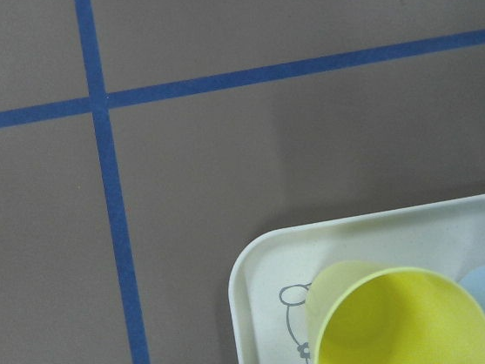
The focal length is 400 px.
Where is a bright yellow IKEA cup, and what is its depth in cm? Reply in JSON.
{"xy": [373, 313], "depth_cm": 24.4}
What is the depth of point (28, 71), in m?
0.249
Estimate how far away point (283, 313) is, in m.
0.244
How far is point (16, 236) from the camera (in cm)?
23.9
